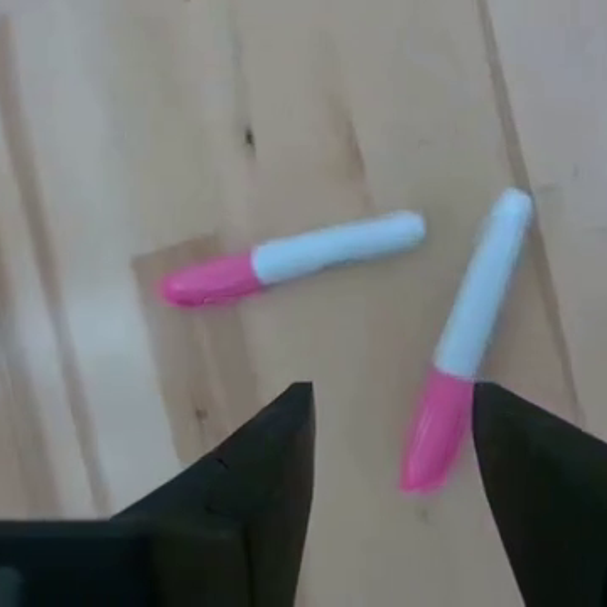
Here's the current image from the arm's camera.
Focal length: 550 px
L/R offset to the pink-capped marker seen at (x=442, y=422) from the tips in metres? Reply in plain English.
Maybe 0.017 m to the right.

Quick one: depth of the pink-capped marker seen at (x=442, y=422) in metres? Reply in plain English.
0.150 m, roughly.

